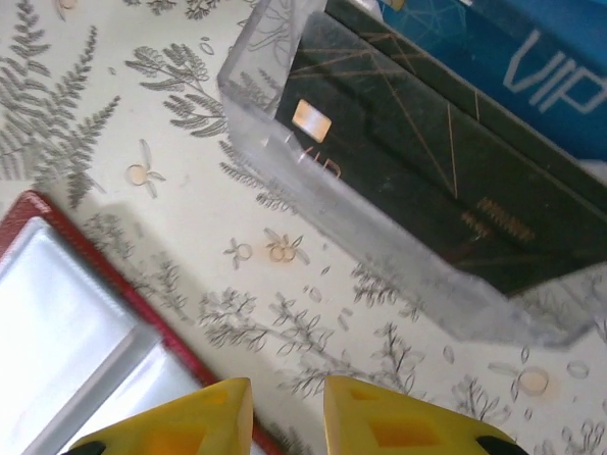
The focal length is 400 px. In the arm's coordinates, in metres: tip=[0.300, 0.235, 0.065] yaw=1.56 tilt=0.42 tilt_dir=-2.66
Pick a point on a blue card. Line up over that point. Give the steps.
Blue card: at (525, 61)
Going straight down, the gripper lands at: (316, 330)
Gap right in the picture ~ 0.052 m
Gap up in the picture ~ 0.076 m
Picture right, in the arm's axes = (cos(yaw), sin(yaw)) = (cos(1.56), sin(1.56)) = (0.011, 1.000)
Picture up, in the arm's axes = (-sin(yaw), cos(yaw)) = (-1.000, 0.011)
Move = gap right * picture right + gap up * picture up = 0.052 * (0.011, 1.000) + 0.076 * (-1.000, 0.011) = (-0.075, 0.053) m
New position = tip + move = (0.300, 0.235) + (-0.075, 0.053) = (0.225, 0.288) m
Distance to move = sqrt((-0.075)**2 + 0.053**2) = 0.092 m
Already lined up (within 0.02 m)? 0.092 >= 0.02, so no
